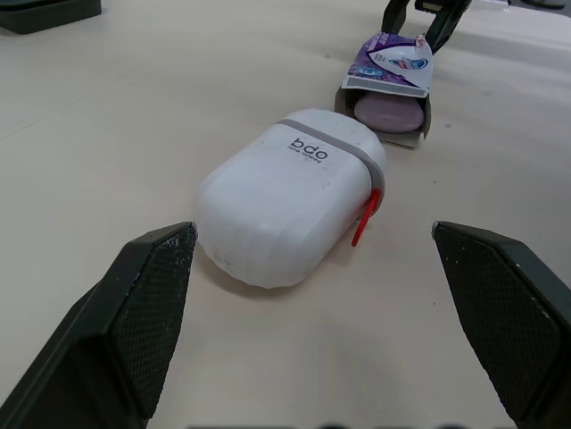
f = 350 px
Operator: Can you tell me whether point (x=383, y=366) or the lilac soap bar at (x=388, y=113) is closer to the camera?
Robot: point (x=383, y=366)
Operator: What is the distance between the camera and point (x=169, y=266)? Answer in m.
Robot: 0.081
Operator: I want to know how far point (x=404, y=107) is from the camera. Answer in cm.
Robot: 22.2
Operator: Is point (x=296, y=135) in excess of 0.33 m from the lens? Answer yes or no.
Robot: No
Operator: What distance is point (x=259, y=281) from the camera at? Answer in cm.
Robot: 13.2
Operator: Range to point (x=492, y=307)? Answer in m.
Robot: 0.075
